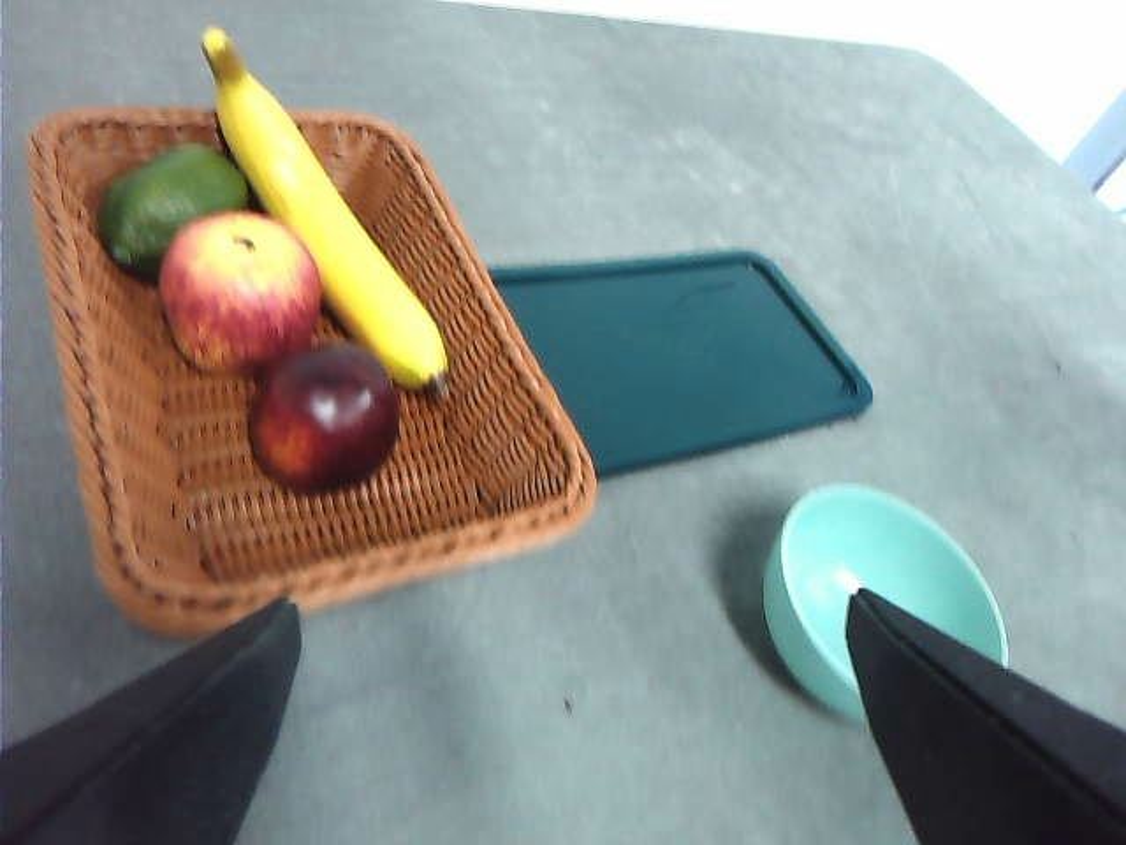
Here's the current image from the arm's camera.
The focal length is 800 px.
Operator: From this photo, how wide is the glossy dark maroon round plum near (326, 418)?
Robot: I'd put it at 6.2 cm.
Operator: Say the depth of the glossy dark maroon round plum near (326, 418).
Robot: I'd estimate 32.9 cm.
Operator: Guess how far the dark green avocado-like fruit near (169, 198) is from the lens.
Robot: 38.3 cm from the camera.
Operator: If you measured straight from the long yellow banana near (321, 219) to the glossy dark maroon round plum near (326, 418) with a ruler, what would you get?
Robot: roughly 13.6 cm
